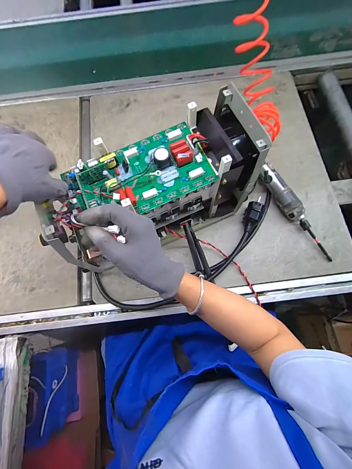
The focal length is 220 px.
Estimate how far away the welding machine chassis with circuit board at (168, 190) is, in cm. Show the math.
Opposite edges: (40, 240), (270, 138)
Physical span across the view ≈ 47.8 cm
Span in pixels = √((270 − 40)² + (240 − 138)²) = 252 px
Depth = focal length × physical span / span in pixels = 220 × 47.8 / 252 = 41.7 cm
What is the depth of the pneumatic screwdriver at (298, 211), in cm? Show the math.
Opposite edges: (262, 165), (329, 262)
Physical span across the view ≈ 27.2 cm
Span in pixels = √((329 − 262)² + (262 − 165)²) = 118 px
Depth = focal length × physical span / span in pixels = 220 × 27.2 / 118 = 50.7 cm
